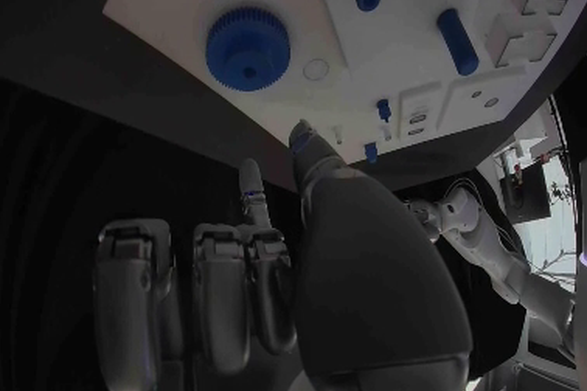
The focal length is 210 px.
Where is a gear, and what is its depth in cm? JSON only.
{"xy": [250, 44], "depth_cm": 11.6}
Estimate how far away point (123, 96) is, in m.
0.145
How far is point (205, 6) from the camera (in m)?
0.101
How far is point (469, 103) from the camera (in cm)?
21.5
